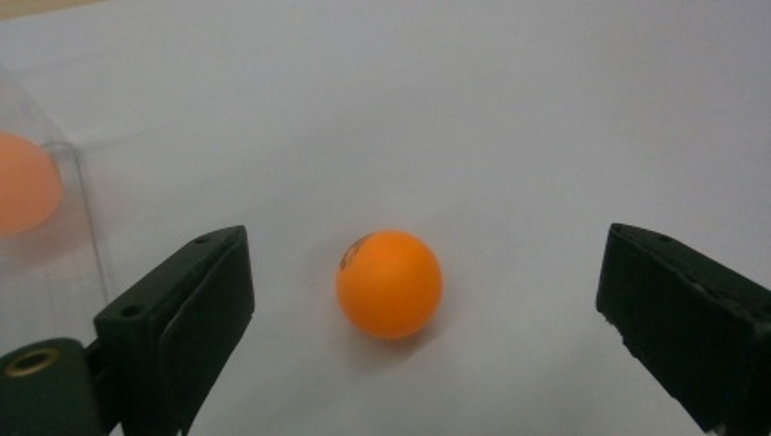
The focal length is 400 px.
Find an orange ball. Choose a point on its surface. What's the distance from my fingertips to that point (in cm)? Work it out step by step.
Where the fingertips would meet: pixel (419, 244), depth ≈ 11.4 cm
Orange ball: pixel (390, 273), depth ≈ 13.4 cm
Ahead = object depth - fingertip depth = 13.4 - 11.4 = 2.0 cm
Right of the fingertips ≈ -0.8 cm
Down from the fingertips ≈ 1.1 cm
Distance = sqrt(ahead^2 + right^2 + down^2) = sqrt(2.0^2 + (-0.8)^2 + 1.1^2) = 2.4 cm
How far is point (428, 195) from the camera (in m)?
0.197
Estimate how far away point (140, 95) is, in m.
0.210
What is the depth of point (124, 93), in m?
0.209
